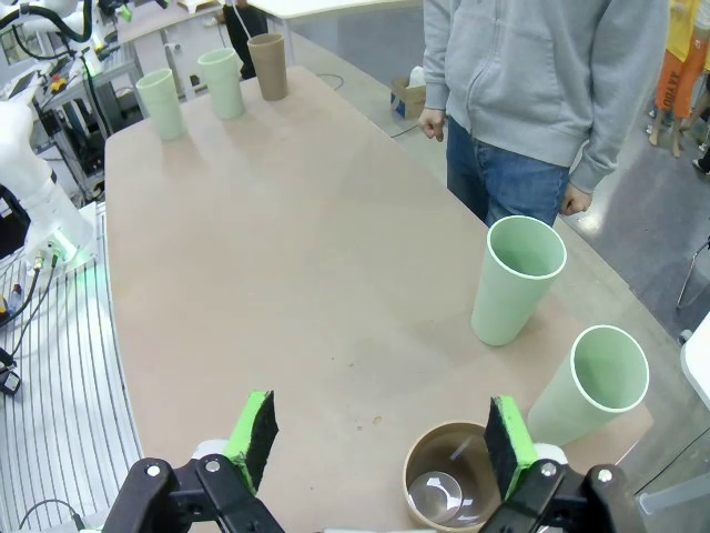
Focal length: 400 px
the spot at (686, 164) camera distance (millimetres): 1662
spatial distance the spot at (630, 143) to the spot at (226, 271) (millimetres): 2338
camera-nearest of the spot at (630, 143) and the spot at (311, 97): spot at (311, 97)
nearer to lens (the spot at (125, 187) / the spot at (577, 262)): spot at (125, 187)
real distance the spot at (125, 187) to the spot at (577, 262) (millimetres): 1653
